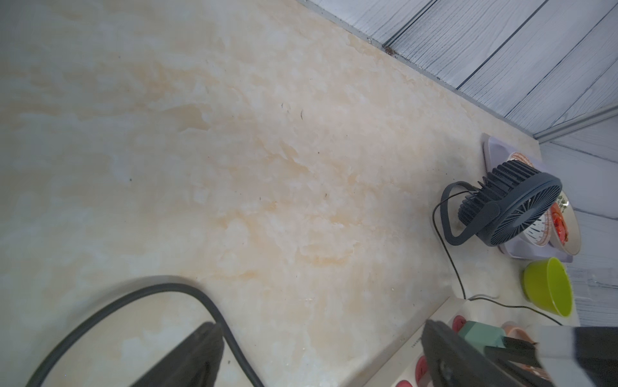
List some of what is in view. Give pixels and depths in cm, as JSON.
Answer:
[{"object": "dark blue desk fan", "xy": [511, 208], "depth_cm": 30.0}]

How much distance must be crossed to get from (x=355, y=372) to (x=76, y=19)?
0.441 m

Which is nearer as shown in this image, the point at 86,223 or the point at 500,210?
the point at 86,223

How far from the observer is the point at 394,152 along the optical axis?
364 mm

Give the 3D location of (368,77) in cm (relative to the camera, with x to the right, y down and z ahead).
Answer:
(9.2, -20.1, 37.3)

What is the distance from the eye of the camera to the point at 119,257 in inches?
7.09

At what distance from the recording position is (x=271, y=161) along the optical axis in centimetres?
26.0

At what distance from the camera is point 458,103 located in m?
0.501

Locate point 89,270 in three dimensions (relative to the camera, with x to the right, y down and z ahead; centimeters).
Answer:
(-17.8, 5.0, 17.1)

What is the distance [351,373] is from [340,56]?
420mm

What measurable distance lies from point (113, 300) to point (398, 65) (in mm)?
523

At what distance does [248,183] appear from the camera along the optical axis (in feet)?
0.792

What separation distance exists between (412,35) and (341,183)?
323 millimetres

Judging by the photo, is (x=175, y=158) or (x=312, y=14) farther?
(x=312, y=14)

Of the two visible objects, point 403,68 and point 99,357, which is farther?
point 403,68

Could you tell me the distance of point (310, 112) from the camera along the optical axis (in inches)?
11.85

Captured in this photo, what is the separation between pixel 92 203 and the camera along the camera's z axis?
0.589 feet

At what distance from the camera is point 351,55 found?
36.6 cm
